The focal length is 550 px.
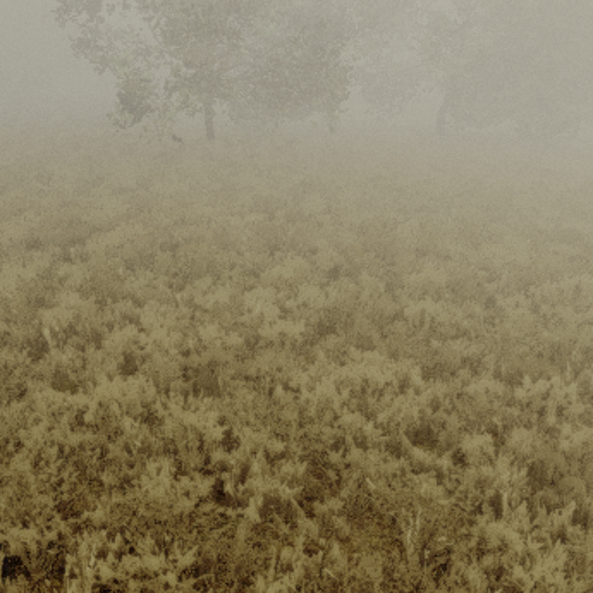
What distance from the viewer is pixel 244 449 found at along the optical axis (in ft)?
15.6

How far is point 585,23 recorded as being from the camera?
2696 cm

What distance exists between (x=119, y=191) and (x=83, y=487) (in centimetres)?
1167

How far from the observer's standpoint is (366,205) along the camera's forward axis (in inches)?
572

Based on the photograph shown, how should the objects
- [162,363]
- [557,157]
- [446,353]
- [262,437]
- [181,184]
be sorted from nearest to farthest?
1. [262,437]
2. [162,363]
3. [446,353]
4. [181,184]
5. [557,157]

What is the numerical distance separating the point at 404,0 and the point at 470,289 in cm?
2398

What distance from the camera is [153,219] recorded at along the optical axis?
444 inches

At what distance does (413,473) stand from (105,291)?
4974 millimetres

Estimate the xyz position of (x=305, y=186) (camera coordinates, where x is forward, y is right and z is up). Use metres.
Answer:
(16.18, 0.16, 3.20)

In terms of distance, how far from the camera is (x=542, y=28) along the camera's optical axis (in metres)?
27.8

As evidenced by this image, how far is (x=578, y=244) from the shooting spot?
468 inches

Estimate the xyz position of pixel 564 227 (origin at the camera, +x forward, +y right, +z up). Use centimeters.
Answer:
(1291, 581, 151)

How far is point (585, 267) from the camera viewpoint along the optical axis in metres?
9.91

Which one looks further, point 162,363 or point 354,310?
point 354,310

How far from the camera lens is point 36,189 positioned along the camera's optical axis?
45.7ft

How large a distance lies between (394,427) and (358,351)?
1.37 m

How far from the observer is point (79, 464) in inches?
186

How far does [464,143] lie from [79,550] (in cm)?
2896

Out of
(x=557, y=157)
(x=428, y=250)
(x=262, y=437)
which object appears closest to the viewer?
(x=262, y=437)

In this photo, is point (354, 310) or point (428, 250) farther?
point (428, 250)

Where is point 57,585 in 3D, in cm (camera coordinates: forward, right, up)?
(366, -168, -202)
